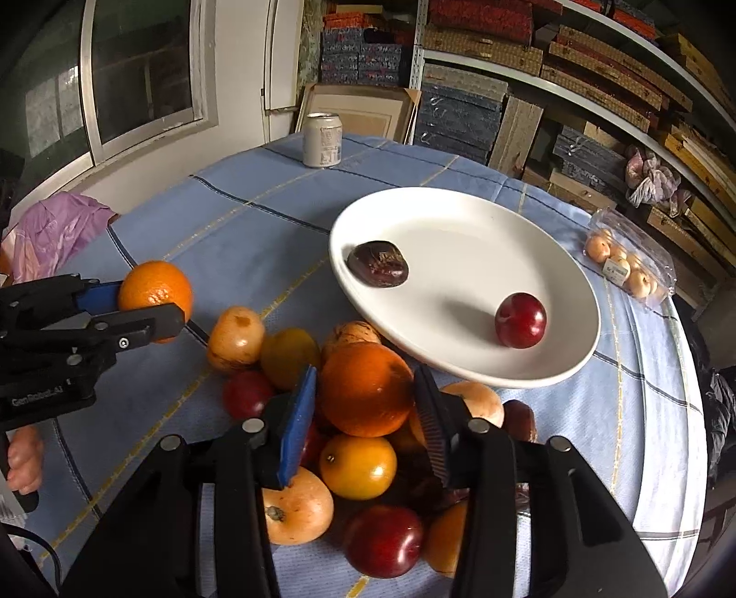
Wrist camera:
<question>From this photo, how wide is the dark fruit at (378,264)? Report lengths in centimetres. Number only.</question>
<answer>4.5</answer>
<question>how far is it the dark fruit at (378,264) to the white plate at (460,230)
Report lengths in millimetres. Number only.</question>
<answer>144</answer>
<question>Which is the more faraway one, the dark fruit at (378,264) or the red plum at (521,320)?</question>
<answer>dark fruit</answer>
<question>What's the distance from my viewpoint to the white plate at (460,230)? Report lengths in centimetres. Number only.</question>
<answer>30.3</answer>
